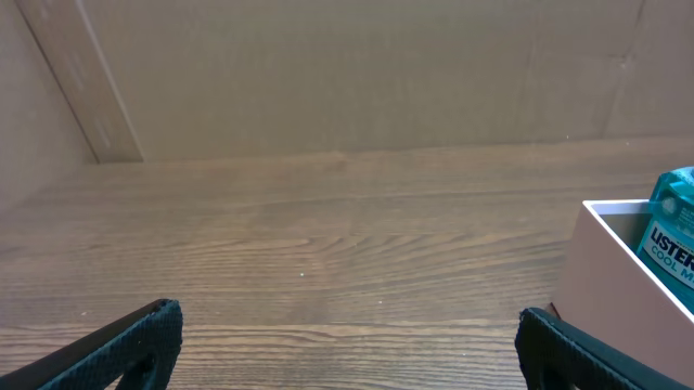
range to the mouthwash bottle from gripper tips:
24.1 cm
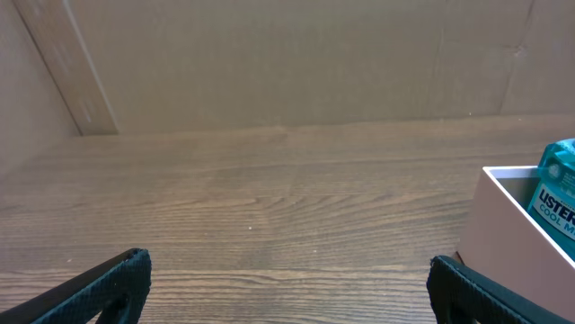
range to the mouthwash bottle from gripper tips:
24.1 cm
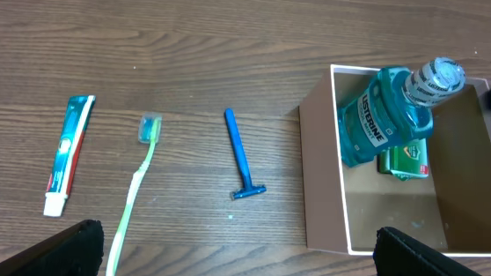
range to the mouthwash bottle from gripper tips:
21.5 cm
